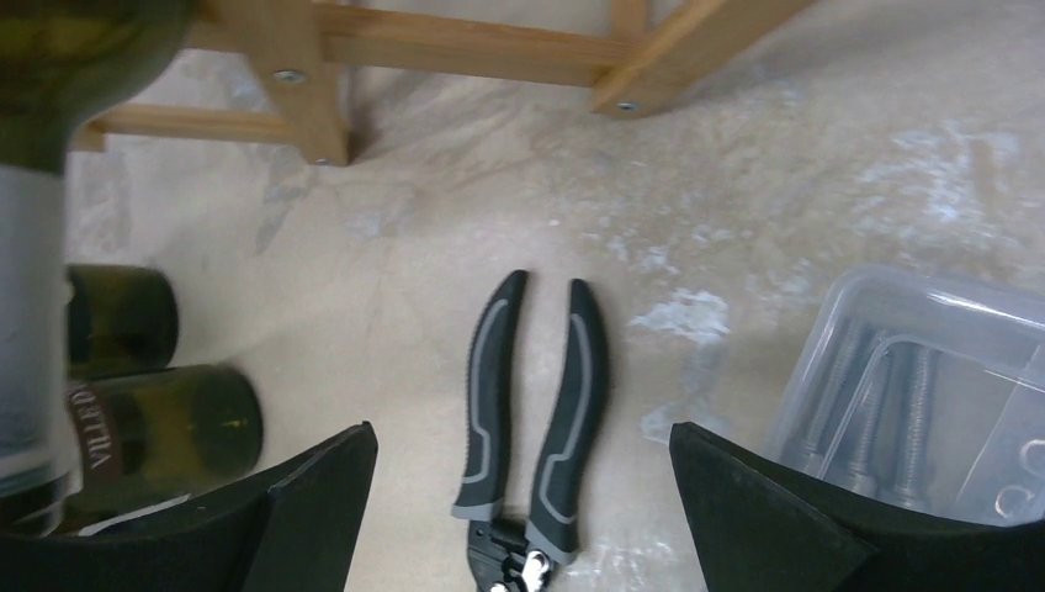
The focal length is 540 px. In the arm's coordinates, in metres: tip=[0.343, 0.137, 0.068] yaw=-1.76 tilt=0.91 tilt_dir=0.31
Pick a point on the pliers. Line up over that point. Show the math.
Pliers: at (516, 554)
Spot straight below the gripper: (601, 408)
Offset right in the image ≈ -0.038 m
Offset up in the image ≈ -0.061 m
Image right, in the arm's axes = (cos(yaw), sin(yaw)) = (cos(-1.76), sin(-1.76)) = (-0.188, -0.982)
Image up, in the arm's axes = (-sin(yaw), cos(yaw)) = (0.982, -0.188)
Move = offset right × image right + offset up × image up = -0.038 × (-0.188, -0.982) + (-0.061) × (0.982, -0.188) = (-0.053, 0.049) m
Target = tip + move = (0.343, 0.137) + (-0.053, 0.049) = (0.290, 0.186) m
Distance to move = √((-0.053)² + 0.049²) = 0.072 m
Lined up before the move (within 0.02 m)? 0.072 ≥ 0.02, so no
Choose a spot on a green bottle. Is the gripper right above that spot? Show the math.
Green bottle: at (85, 48)
Spot straight below the gripper: (601, 408)
Offset right in the image ≈ -0.041 m
Offset up in the image ≈ 0.081 m
Image right, in the arm's axes = (cos(yaw), sin(yaw)) = (cos(-1.76), sin(-1.76)) = (-0.188, -0.982)
Image up, in the arm's axes = (-sin(yaw), cos(yaw)) = (0.982, -0.188)
Move = offset right × image right + offset up × image up = -0.041 × (-0.188, -0.982) + 0.081 × (0.982, -0.188) = (0.087, 0.025) m
Target = tip + move = (0.343, 0.137) + (0.087, 0.025) = (0.430, 0.162) m
Distance to move = √(0.087² + 0.025²) = 0.091 m
Lined up (within 0.02 m)? 0.091 ≥ 0.02, so no
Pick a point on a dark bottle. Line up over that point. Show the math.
Dark bottle: at (121, 308)
Spot straight below the gripper: (601, 408)
Offset right in the image ≈ -0.298 m
Offset up in the image ≈ 0.040 m
Image right, in the arm's axes = (cos(yaw), sin(yaw)) = (cos(-1.76), sin(-1.76)) = (-0.188, -0.982)
Image up, in the arm's axes = (-sin(yaw), cos(yaw)) = (0.982, -0.188)
Move = offset right × image right + offset up × image up = -0.298 × (-0.188, -0.982) + 0.040 × (0.982, -0.188) = (0.095, 0.285) m
Target = tip + move = (0.343, 0.137) + (0.095, 0.285) = (0.438, 0.422) m
Distance to move = √(0.095² + 0.285²) = 0.300 m
Lined up before the move (within 0.02 m)? 0.300 ≥ 0.02, so no
